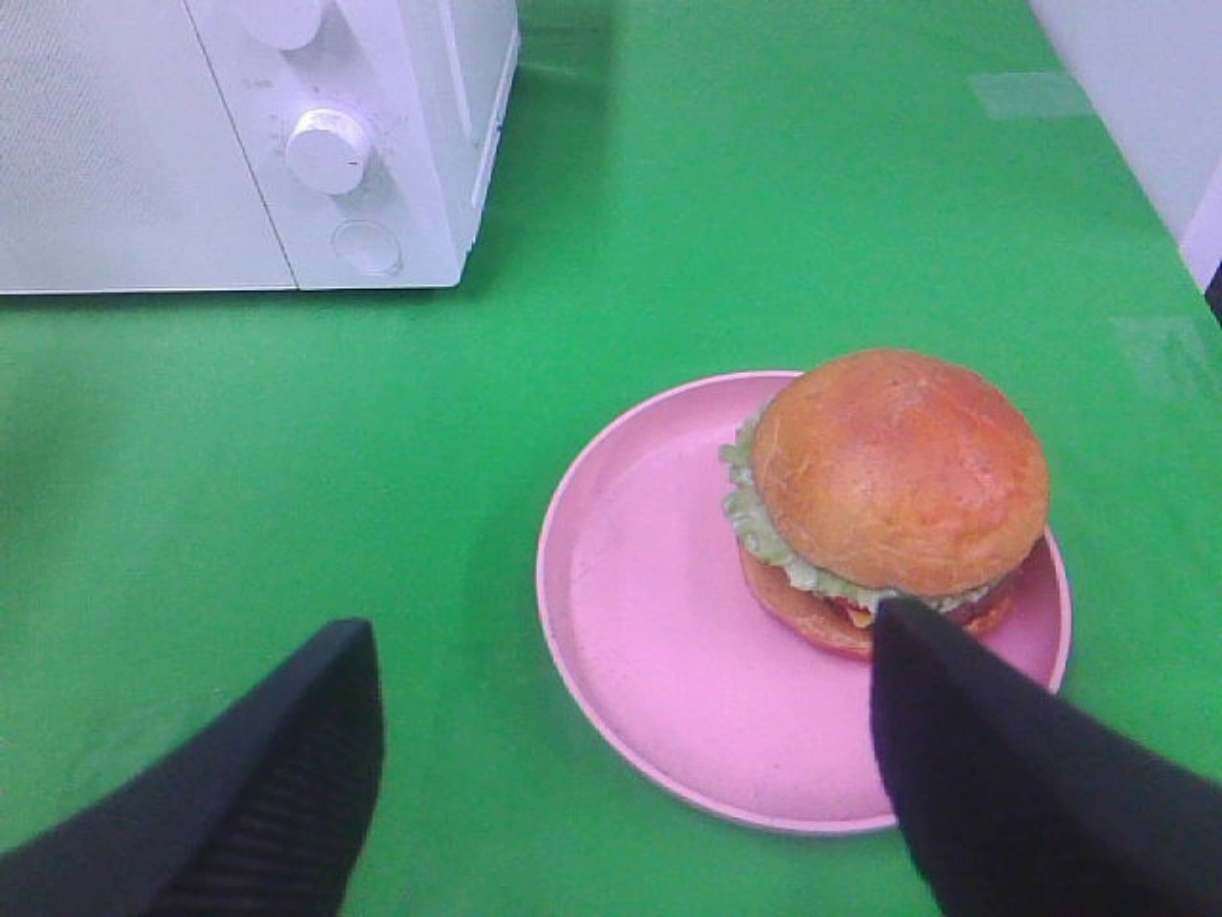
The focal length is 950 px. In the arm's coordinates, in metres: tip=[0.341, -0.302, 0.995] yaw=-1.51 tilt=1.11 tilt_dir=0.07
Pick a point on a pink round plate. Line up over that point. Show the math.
Pink round plate: pixel (659, 633)
Going straight down, the gripper lands: below the picture
Error right in the picture: about 0.025 m
Error up in the picture: about 0.147 m
Picture right, in the arm's axes = (cos(yaw), sin(yaw)) = (cos(-1.51), sin(-1.51)) = (0.061, -0.998)
Picture up, in the arm's axes = (-sin(yaw), cos(yaw)) = (0.998, 0.061)
Move = error right * picture right + error up * picture up = 0.025 * (0.061, -0.998) + 0.147 * (0.998, 0.061) = (0.148, -0.016) m
Target = tip + move = (0.341, -0.302) + (0.148, -0.016) = (0.489, -0.318) m
Length of the move = sqrt(0.148^2 + (-0.016)^2) = 0.149 m
Lined up before the move (within 0.02 m)? 0.149 >= 0.02, so no
